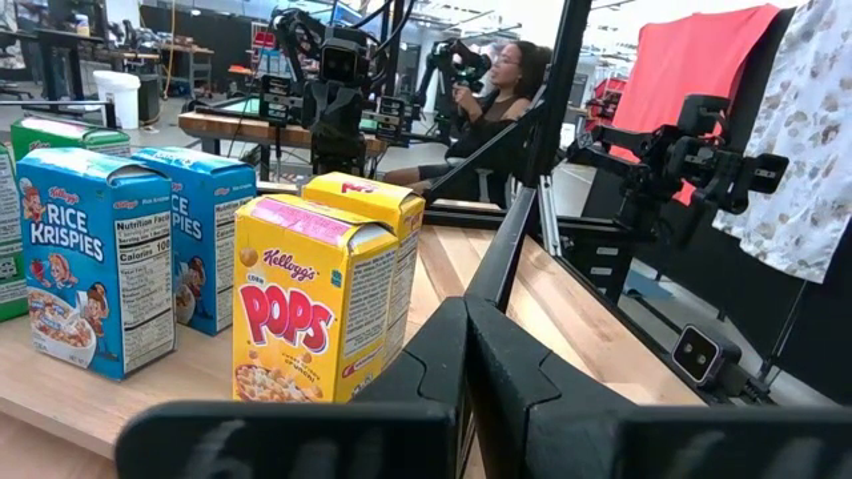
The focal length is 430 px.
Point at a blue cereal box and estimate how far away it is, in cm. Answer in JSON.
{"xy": [96, 210], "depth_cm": 23.1}
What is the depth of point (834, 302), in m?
2.051
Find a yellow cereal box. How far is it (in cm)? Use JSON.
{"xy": [314, 253], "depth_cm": 19.9}
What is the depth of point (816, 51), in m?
2.062
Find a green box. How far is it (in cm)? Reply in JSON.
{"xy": [40, 132], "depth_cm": 33.1}
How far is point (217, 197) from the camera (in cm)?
28.4
